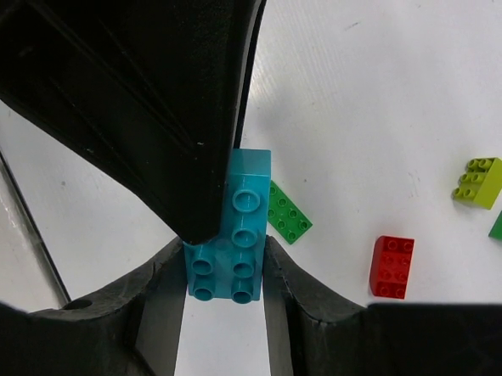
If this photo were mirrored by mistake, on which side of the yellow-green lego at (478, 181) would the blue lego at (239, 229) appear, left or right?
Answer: right
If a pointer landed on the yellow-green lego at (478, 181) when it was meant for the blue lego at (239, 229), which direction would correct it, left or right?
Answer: left
